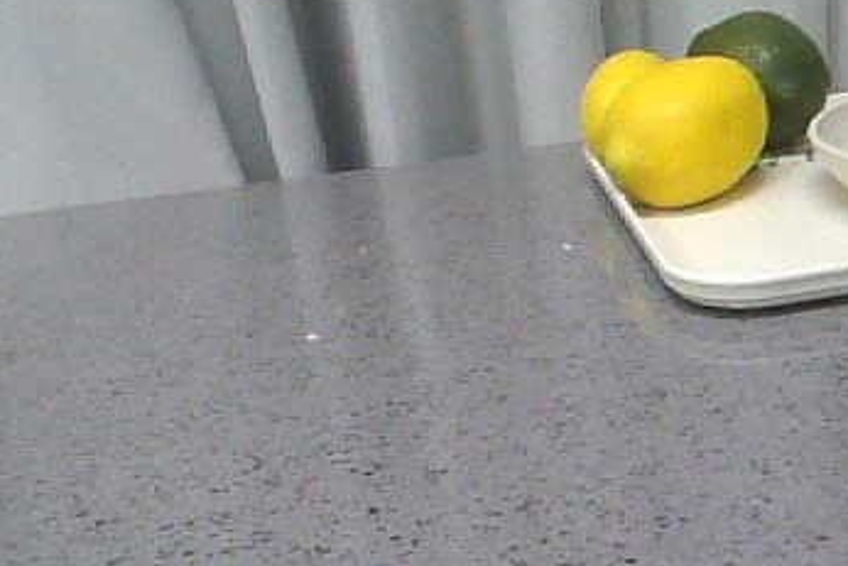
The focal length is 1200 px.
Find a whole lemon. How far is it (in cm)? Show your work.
Pixel: (687, 118)
Opposite edges: (601, 132), (765, 132)
Span in the image = 765 − 601 = 164 px
Actual span ≈ 7.3 cm
Depth = focal length × actual span ÷ span in the image = 1200 × 7.3 ÷ 164 = 53.4 cm
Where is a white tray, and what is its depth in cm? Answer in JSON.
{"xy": [790, 238], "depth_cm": 48.4}
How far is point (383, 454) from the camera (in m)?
0.352
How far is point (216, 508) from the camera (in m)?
0.336
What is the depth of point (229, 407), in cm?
40.1
